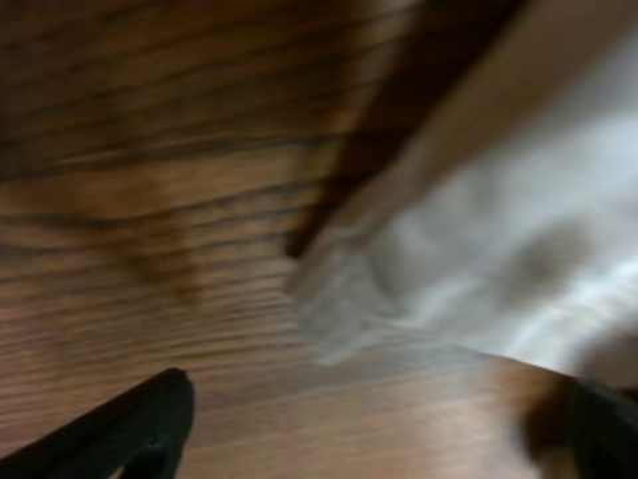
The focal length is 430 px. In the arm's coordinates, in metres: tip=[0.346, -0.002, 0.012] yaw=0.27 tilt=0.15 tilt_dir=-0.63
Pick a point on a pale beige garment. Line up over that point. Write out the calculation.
Pale beige garment: at (576, 225)
Going straight down, the gripper lands at: (373, 317)
Error right in the picture ~ 0.048 m
Error up in the picture ~ 0.029 m
Picture right, in the arm's axes = (cos(yaw), sin(yaw)) = (cos(0.27), sin(0.27)) = (0.964, 0.267)
Picture up, in the arm's axes = (-sin(yaw), cos(yaw)) = (-0.267, 0.964)
Move = error right * picture right + error up * picture up = 0.048 * (0.964, 0.267) + 0.029 * (-0.267, 0.964) = (0.039, 0.041) m
Goal = tip + move = (0.346, -0.002) + (0.039, 0.041) = (0.385, 0.039) m
Length of the move = sqrt(0.039**2 + 0.041**2) = 0.057 m
Lined up already (within 0.02 m)? 0.057 >= 0.02, so no
